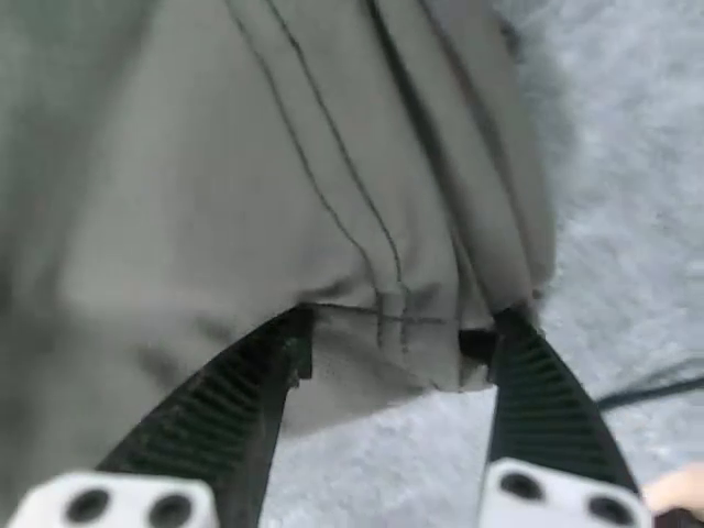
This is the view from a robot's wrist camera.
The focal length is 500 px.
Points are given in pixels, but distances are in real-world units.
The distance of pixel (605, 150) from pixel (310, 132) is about 3 inches.
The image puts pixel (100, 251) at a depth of 5 inches.
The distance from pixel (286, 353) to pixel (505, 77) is 3 inches.
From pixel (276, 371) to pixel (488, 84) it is 3 inches.
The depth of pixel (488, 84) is 4 inches.
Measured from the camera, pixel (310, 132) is 4 inches away.
